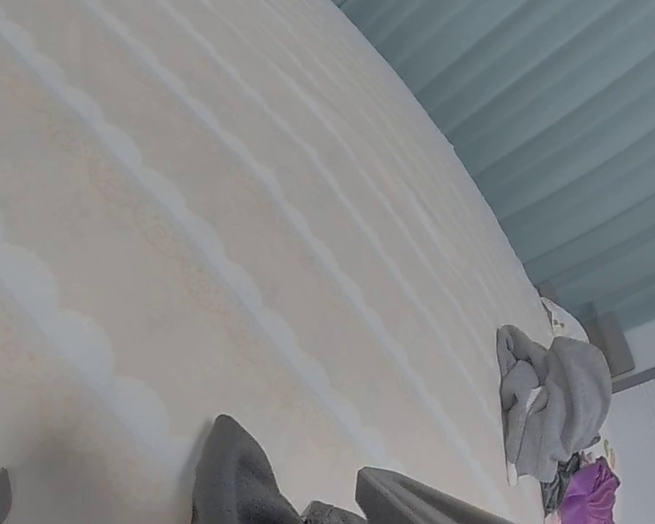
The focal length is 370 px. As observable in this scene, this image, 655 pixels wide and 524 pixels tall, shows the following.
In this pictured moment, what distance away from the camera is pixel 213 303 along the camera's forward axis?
149 mm

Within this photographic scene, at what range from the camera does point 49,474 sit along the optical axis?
0.239ft

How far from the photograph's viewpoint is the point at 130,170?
5.71 inches

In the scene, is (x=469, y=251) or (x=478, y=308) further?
(x=469, y=251)

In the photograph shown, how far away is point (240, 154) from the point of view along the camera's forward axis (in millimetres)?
217

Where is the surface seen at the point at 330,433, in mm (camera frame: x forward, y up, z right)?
(173, -81, 5)

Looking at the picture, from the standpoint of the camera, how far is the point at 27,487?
0.218 ft

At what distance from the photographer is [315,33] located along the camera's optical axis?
0.56 m

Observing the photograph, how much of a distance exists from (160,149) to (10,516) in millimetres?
165

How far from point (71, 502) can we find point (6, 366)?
0.149 feet

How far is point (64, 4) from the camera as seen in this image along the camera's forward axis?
0.533 ft

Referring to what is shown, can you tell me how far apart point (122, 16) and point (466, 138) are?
54.80 inches

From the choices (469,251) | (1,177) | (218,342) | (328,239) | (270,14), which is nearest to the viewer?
(1,177)

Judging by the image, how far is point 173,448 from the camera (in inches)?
4.26

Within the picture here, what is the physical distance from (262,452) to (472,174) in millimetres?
1495

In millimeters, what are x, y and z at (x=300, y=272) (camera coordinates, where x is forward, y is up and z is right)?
(209, -5, -14)

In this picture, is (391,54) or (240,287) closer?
(240,287)

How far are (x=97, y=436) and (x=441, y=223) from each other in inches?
19.38

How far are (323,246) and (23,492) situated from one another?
0.671 feet

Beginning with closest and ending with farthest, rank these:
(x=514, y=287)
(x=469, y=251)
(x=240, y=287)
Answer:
(x=240, y=287)
(x=469, y=251)
(x=514, y=287)

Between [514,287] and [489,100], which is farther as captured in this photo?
[489,100]

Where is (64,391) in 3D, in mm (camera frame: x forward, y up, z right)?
(87, -39, -76)

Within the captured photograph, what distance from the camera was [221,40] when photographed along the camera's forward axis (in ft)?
0.93
